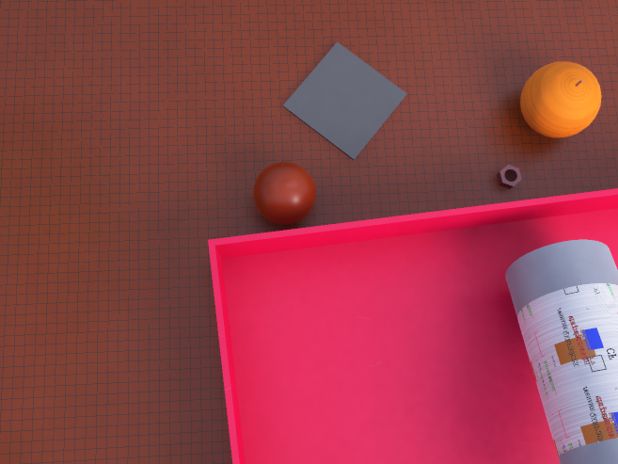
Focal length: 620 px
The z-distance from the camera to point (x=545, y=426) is 22 in.
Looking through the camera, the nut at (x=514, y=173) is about 24 in away.
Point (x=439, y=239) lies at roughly 23 in from the camera.
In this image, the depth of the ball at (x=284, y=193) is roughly 21 in.
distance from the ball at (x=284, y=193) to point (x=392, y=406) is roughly 8 in
